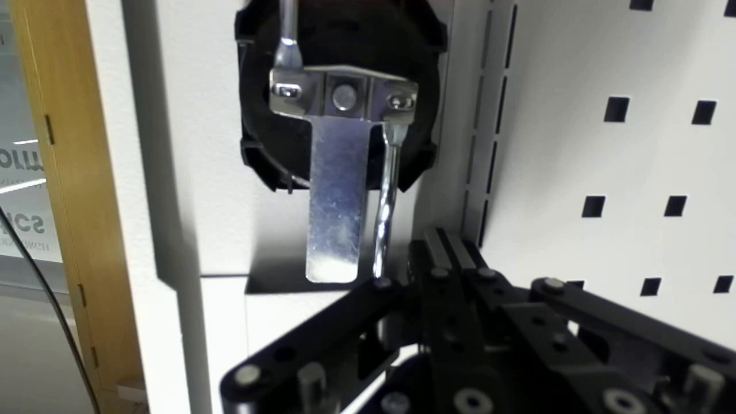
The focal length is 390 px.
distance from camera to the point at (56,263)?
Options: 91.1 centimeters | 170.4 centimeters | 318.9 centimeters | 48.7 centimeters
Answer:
170.4 centimeters
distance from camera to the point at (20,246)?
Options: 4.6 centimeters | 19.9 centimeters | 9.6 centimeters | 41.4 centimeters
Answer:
41.4 centimeters
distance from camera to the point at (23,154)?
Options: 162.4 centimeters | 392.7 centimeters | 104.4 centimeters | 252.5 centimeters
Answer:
162.4 centimeters
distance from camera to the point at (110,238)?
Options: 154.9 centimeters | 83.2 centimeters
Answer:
154.9 centimeters
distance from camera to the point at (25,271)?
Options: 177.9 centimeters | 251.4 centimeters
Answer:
177.9 centimeters
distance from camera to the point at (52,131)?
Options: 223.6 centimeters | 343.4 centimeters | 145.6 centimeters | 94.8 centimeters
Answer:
145.6 centimeters
